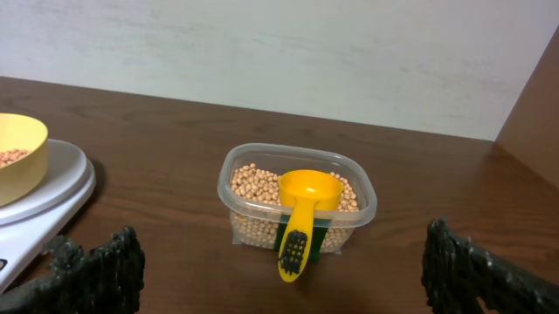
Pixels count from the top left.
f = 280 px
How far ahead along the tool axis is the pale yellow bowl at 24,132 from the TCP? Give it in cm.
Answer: 20.6 centimetres in the pointing direction.
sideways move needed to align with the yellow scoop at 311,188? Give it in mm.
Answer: Just about 35 millimetres to the right.
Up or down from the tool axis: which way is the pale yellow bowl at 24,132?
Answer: Shift down.
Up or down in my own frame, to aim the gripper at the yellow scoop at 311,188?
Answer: The gripper should go down.
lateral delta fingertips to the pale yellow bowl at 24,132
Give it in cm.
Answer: Estimate: 26.8 centimetres to the left.
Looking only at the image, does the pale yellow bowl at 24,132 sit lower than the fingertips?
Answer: No.
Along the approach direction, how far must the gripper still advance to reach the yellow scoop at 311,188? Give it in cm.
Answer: Approximately 18.9 centimetres.
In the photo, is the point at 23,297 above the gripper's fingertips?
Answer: No.
